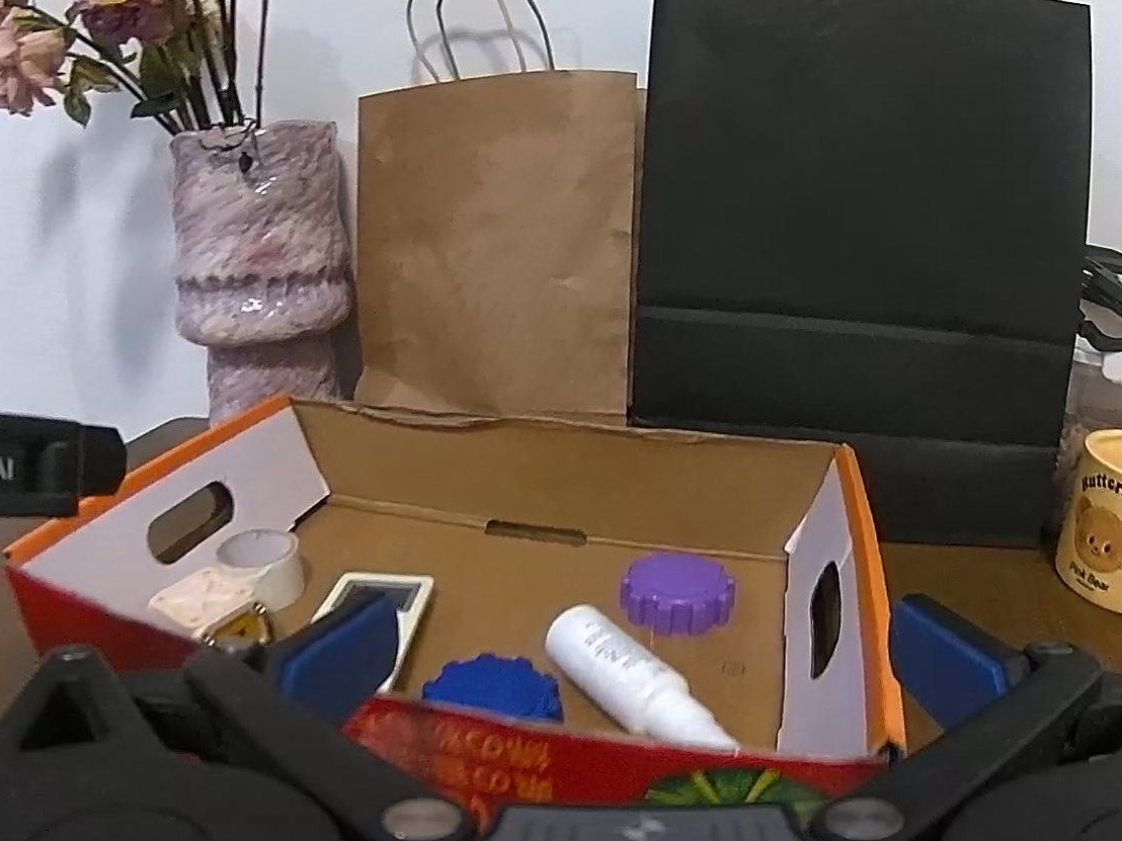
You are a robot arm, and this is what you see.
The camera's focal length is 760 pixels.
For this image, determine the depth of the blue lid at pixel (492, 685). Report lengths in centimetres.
I'd estimate 26.3 centimetres.

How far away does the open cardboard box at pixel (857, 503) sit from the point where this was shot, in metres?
About 0.305 metres.

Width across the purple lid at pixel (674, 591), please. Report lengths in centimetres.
Probably around 5.2 centimetres.

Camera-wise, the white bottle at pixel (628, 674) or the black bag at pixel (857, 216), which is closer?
Going with the white bottle.

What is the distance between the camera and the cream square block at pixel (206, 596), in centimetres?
About 27.6 centimetres.

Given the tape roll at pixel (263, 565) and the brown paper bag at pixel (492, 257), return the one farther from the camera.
The farther one is the brown paper bag.

